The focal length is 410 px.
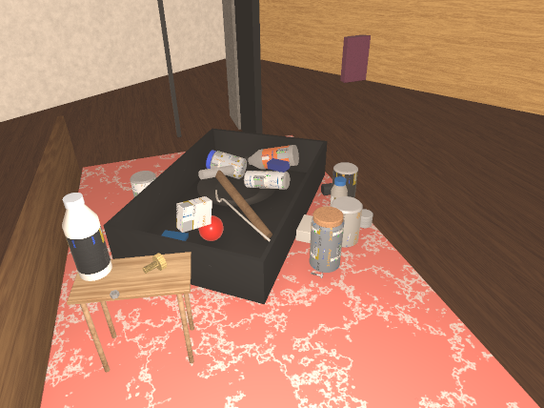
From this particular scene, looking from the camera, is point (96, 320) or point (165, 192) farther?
point (165, 192)

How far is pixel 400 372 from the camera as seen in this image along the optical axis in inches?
29.83

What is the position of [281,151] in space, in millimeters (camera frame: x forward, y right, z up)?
(1289, 28, 167)

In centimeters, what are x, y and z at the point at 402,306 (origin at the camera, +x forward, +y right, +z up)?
(88.8, 27.1, -21.4)

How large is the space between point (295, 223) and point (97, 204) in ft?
2.057

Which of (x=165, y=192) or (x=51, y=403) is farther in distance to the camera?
(x=165, y=192)

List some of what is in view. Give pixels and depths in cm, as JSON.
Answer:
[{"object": "bottle", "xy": [85, 238], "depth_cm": 62.2}, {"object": "box", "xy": [193, 214], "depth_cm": 96.8}, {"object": "can", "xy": [267, 179], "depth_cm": 122.2}]

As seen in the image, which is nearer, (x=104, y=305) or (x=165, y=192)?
(x=104, y=305)

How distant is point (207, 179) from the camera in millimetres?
1309

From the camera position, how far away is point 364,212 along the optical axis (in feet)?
3.665

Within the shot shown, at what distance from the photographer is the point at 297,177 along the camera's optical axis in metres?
1.340

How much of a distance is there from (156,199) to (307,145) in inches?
19.99

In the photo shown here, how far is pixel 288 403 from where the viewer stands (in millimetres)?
702

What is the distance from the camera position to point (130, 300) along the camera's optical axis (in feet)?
2.923

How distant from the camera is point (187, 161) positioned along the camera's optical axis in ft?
4.099

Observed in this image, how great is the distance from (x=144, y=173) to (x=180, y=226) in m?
0.279

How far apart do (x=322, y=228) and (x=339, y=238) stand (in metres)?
0.050

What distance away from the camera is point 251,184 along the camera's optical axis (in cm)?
124.6
